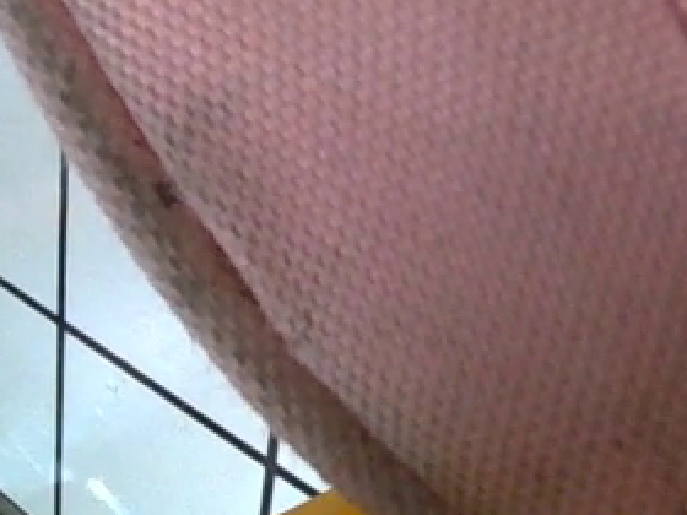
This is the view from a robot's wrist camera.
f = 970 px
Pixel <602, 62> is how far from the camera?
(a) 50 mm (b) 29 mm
a
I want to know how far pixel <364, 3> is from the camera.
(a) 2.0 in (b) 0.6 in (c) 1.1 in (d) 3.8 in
a
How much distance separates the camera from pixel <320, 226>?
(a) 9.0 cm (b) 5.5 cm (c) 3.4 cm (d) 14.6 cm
b
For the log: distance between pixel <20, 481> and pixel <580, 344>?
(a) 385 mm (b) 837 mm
a
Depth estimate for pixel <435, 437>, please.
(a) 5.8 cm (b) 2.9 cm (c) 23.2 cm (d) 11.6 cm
a
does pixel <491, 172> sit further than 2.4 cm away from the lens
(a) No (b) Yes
b
